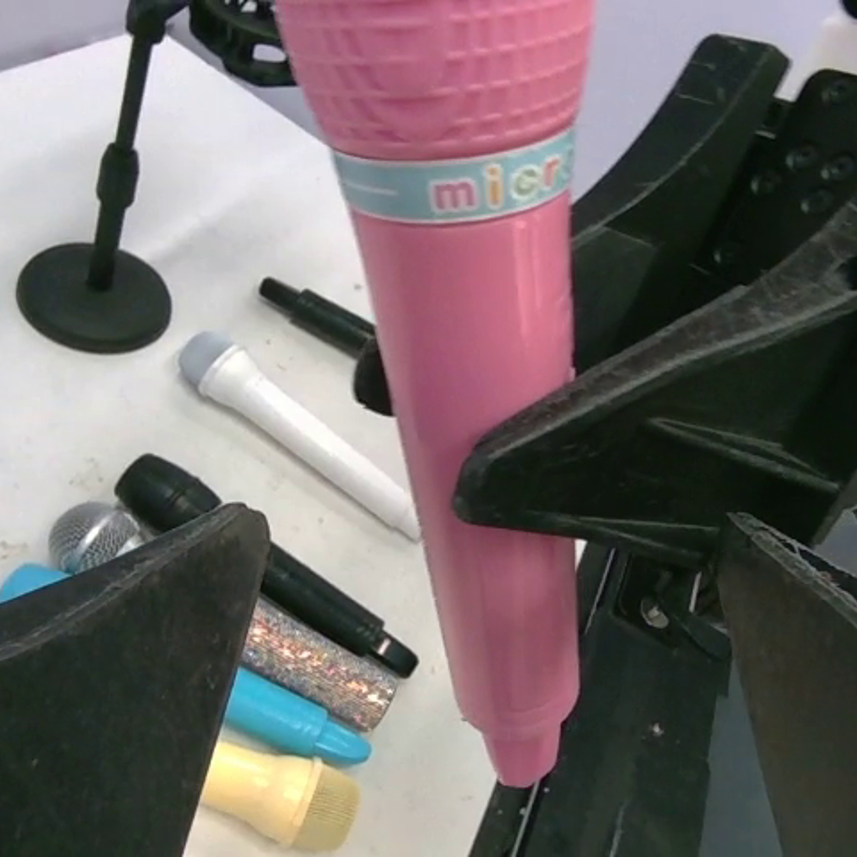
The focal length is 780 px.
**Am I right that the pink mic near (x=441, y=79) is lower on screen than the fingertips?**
no

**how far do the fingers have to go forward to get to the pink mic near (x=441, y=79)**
11 millimeters

